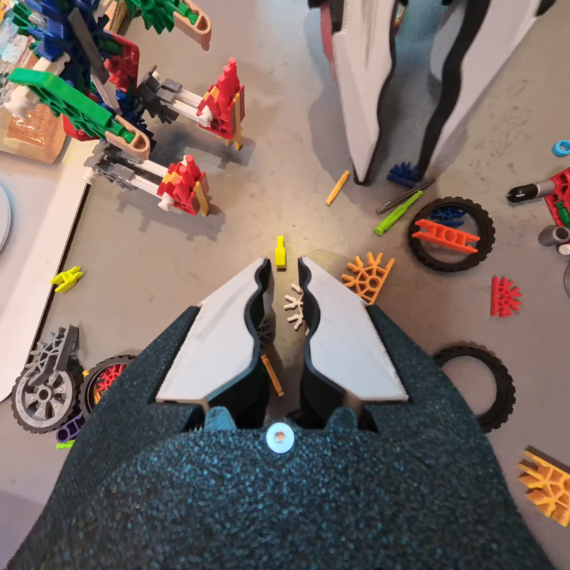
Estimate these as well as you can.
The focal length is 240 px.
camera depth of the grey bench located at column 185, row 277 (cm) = 16.0
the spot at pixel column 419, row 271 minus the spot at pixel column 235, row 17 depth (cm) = -3.8
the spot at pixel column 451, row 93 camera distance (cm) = 10.9
